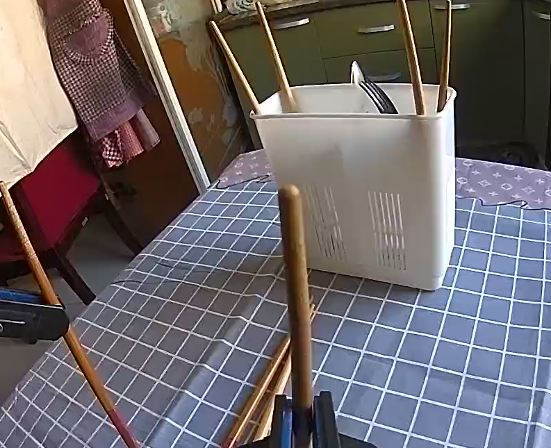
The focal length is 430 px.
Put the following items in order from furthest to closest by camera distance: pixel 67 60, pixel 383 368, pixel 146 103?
pixel 146 103 → pixel 67 60 → pixel 383 368

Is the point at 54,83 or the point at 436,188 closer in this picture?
the point at 436,188

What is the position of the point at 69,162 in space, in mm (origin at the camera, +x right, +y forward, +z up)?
(-725, 1395, 243)

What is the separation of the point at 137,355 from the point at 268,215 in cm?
21.5

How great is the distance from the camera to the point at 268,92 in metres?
1.849

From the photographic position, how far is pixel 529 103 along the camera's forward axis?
5.255ft

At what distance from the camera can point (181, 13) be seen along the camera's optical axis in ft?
4.810

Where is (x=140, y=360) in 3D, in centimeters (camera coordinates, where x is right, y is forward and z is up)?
(-12.4, 36.0, -11.9)

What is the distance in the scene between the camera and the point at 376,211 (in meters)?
0.311

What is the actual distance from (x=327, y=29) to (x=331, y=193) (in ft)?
5.047

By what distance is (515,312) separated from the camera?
294 mm

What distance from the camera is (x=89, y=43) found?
1158 mm

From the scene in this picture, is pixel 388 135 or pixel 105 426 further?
pixel 105 426

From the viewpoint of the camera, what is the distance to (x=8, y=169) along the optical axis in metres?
0.992

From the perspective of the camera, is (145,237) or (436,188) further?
(145,237)

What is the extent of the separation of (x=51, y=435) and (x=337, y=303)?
285 mm

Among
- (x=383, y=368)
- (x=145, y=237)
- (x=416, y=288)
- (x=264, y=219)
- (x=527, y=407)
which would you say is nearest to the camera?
(x=527, y=407)

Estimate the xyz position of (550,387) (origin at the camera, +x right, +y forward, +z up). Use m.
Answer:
(0.189, 0.233, -0.103)

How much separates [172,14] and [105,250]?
1125mm

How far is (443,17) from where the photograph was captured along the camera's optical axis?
150.4 centimetres

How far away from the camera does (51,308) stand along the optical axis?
187 mm

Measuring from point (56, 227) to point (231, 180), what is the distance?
972 millimetres

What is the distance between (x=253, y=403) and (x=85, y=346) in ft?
0.681
